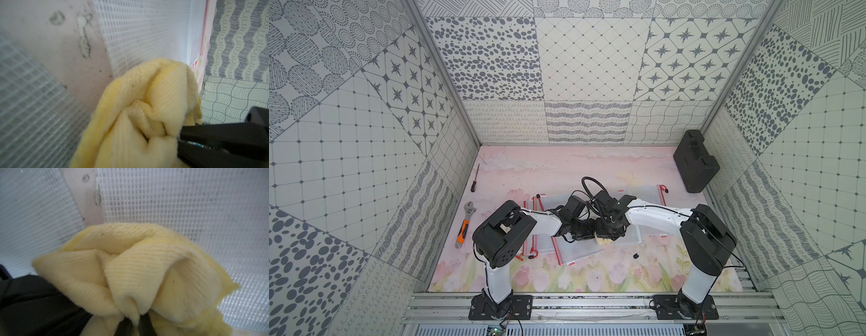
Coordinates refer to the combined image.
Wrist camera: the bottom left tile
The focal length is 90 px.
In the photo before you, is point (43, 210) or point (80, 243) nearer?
point (80, 243)

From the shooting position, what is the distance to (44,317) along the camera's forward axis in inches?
2.33

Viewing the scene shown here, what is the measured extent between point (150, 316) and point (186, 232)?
72 millimetres

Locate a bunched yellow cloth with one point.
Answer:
(138, 269)

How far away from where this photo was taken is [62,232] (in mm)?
96

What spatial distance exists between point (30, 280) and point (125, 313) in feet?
0.259

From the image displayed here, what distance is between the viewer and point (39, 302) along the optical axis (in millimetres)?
64

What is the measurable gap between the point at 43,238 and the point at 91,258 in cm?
7.6

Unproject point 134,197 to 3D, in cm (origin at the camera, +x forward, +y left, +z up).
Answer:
(7.6, -0.1, 4.0)

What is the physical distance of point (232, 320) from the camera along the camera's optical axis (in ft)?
0.319

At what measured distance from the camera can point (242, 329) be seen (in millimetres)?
99

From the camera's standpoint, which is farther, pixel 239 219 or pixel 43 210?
pixel 43 210

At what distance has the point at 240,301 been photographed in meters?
0.089

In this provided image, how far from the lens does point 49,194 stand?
0.085 metres

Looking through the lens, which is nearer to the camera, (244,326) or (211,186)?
(211,186)

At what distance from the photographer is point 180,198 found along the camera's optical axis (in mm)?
71

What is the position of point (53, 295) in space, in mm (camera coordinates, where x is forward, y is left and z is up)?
(72, 61, -32)

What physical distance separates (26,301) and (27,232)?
0.077m
